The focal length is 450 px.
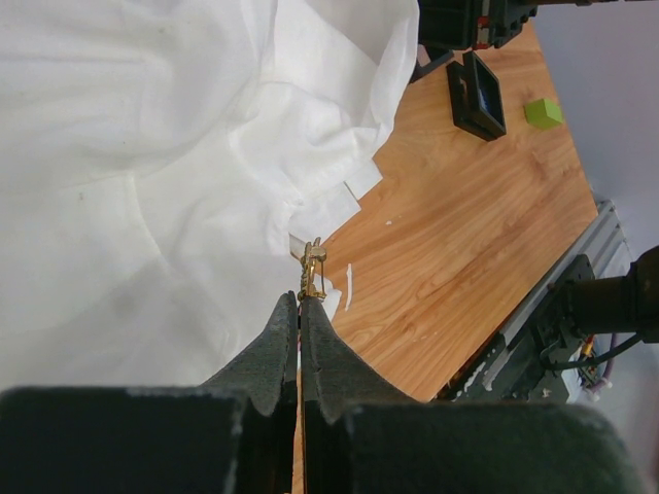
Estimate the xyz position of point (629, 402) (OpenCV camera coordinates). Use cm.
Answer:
(40.5, 21.1, 61.8)

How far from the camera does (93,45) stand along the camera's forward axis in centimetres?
17.9

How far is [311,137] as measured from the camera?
26.2 centimetres

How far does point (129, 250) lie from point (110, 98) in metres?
0.065

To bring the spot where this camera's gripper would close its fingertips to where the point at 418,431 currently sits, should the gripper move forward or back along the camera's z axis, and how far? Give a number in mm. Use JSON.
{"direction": "back", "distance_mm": 117}

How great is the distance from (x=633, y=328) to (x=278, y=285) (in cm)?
42.1

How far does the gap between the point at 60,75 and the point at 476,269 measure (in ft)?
1.196

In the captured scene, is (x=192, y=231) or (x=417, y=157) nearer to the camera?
(x=192, y=231)

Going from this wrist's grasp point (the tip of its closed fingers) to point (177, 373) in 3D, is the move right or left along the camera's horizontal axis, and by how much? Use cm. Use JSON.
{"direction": "left", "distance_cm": 4.8}

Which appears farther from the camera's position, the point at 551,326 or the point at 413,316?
the point at 551,326

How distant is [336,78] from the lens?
0.298 m

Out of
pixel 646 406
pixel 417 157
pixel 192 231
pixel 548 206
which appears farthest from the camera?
pixel 646 406

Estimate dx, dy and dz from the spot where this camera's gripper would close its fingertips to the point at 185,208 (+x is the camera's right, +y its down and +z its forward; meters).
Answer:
(-0.062, -0.038, 0.070)

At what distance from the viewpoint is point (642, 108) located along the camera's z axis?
0.678m

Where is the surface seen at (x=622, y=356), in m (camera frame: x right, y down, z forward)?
(0.405, 0.152, 0.633)

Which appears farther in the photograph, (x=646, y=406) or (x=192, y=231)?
(x=646, y=406)

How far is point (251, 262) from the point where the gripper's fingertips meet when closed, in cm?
10.0

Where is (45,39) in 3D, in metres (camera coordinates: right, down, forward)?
(-0.113, -0.083, 0.170)

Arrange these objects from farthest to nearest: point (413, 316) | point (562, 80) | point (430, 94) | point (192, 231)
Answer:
point (562, 80)
point (430, 94)
point (413, 316)
point (192, 231)

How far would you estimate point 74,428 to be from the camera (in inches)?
1.20

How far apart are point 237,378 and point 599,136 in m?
0.809

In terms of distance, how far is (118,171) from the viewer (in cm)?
19.4

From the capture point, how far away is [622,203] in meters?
0.744

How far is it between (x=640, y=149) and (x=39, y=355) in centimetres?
81.7

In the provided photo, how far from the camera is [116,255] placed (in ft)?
0.584

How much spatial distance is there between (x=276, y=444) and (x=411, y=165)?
362 mm

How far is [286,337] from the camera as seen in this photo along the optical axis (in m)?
0.103
